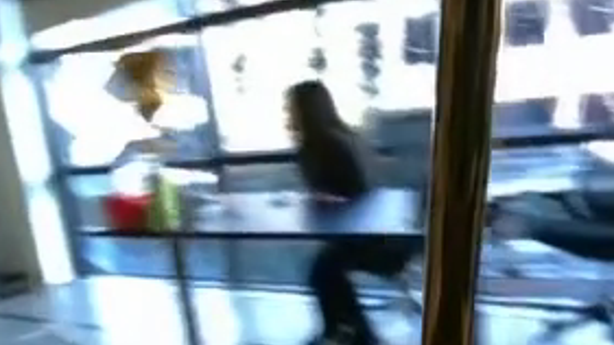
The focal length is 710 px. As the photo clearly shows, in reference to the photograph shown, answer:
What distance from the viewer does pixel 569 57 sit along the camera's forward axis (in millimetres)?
3202

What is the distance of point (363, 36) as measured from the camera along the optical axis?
3806 millimetres

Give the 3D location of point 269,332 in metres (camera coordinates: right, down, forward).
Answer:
(-0.188, 0.831, 3.605)

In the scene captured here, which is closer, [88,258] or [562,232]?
[562,232]

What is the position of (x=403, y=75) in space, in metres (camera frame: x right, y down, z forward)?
(0.504, -0.493, 3.718)

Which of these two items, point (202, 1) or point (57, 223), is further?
point (57, 223)

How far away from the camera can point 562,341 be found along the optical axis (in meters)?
2.961

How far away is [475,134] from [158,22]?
456.0cm

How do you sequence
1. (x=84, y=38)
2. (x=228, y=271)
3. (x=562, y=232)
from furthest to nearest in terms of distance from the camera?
1. (x=84, y=38)
2. (x=228, y=271)
3. (x=562, y=232)

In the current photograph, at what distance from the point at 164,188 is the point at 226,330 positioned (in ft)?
4.521

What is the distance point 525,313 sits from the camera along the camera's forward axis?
3.160 meters

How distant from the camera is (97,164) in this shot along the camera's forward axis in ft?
16.160

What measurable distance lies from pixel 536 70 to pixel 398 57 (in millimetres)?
738

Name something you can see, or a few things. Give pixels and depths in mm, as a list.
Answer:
- stem (459, 188): 79 mm

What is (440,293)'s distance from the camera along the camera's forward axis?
0.084 m

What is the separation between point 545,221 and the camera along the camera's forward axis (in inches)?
122.84

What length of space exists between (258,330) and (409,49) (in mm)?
1648

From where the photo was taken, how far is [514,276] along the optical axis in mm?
3227
